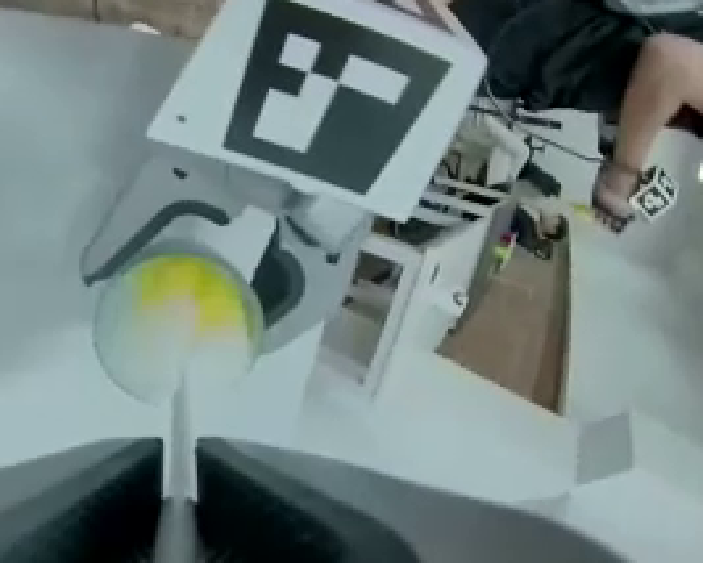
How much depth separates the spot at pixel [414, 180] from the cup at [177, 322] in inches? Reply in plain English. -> The depth gap between the spot at pixel [414, 180] and the farther cup at [177, 322] is 1.1 inches.
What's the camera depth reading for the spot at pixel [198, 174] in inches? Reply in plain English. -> The spot at pixel [198, 174] lies at roughly 6.2 inches from the camera.
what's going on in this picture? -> a gripper holds a thin stick-like tool up to a round, pale and yellow object on a white surface, with a marker cube and other people's limbs nearby.
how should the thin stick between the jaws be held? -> gently but firmly, keeping it straight
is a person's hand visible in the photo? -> yes, there's a hand over on the right side.
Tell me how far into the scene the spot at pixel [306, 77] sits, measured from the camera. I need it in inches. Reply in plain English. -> The camera sees the spot at pixel [306, 77] at a depth of 4.0 inches.
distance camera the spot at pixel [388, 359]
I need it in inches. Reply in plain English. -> Relative to the camera, the spot at pixel [388, 359] sits at a depth of 51.9 inches.
